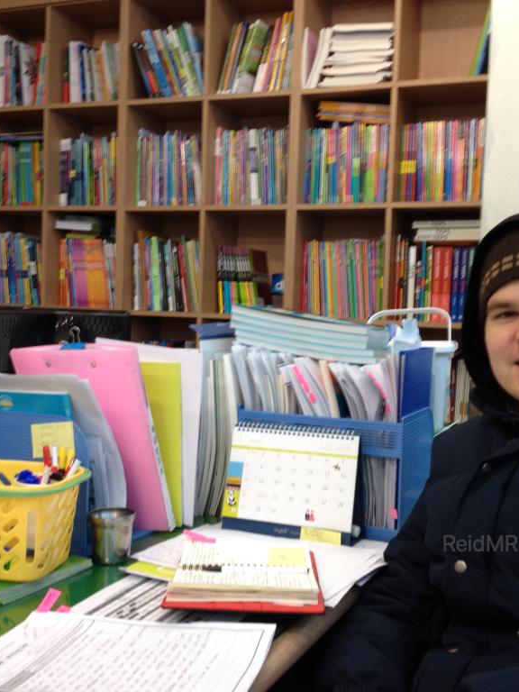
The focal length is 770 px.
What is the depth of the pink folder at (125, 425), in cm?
135.7
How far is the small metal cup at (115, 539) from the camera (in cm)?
119.4
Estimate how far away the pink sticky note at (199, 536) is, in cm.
131.3
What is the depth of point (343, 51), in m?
3.045
